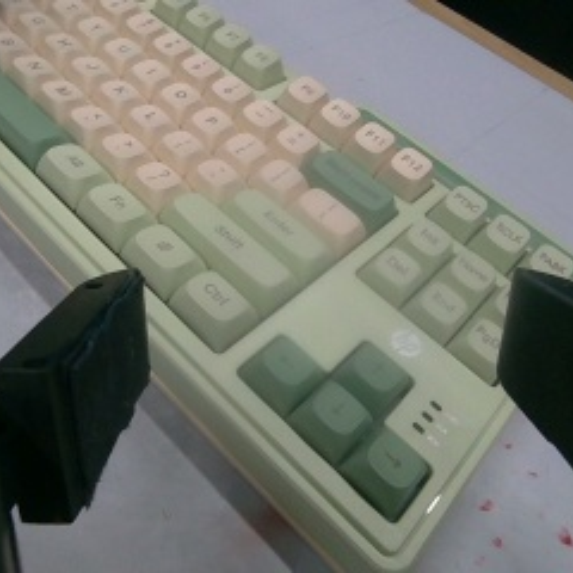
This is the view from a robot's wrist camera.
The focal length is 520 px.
Quick check: width of the Ctrl key at (208, 304) (mm)? A rough figure will do.
=> 22mm
